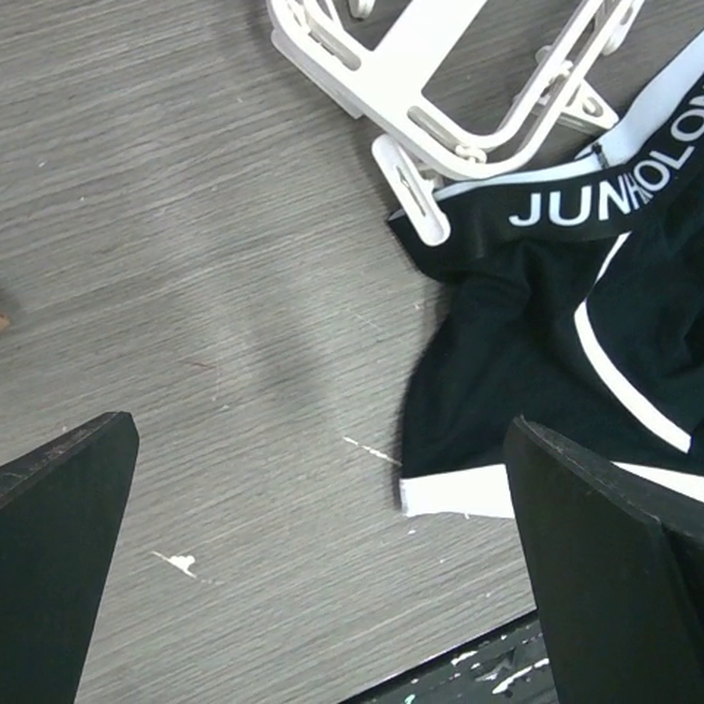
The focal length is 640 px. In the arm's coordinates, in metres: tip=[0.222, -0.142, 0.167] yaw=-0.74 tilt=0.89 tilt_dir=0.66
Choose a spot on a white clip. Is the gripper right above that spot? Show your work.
White clip: at (411, 184)
Going straight down, the gripper lands at: (253, 394)
Error right in the image ≈ 0.067 m
Error up in the image ≈ 0.093 m
Image right, in the arm's axes = (cos(yaw), sin(yaw)) = (cos(-0.74), sin(-0.74)) = (0.738, -0.674)
Image up, in the arm's axes = (-sin(yaw), cos(yaw)) = (0.674, 0.738)
Move = error right × image right + error up × image up = 0.067 × (0.738, -0.674) + 0.093 × (0.674, 0.738) = (0.112, 0.023) m
Goal = tip + move = (0.222, -0.142) + (0.112, 0.023) = (0.334, -0.119) m
Distance to move = √(0.112² + 0.023²) = 0.114 m
Lined up (within 0.02 m)? 0.114 ≥ 0.02, so no
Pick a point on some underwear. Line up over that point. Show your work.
Underwear: at (678, 270)
Going straight down, the gripper lands at: (253, 394)
Error right in the image ≈ 0.222 m
Error up in the image ≈ 0.063 m
Image right, in the arm's axes = (cos(yaw), sin(yaw)) = (cos(-0.74), sin(-0.74)) = (0.738, -0.674)
Image up, in the arm's axes = (-sin(yaw), cos(yaw)) = (0.674, 0.738)
Move = error right × image right + error up × image up = 0.222 × (0.738, -0.674) + 0.063 × (0.674, 0.738) = (0.206, -0.103) m
Goal = tip + move = (0.222, -0.142) + (0.206, -0.103) = (0.428, -0.245) m
Distance to move = √(0.206² + (-0.103)²) = 0.230 m
Lined up before the move (within 0.02 m)? 0.230 ≥ 0.02, so no
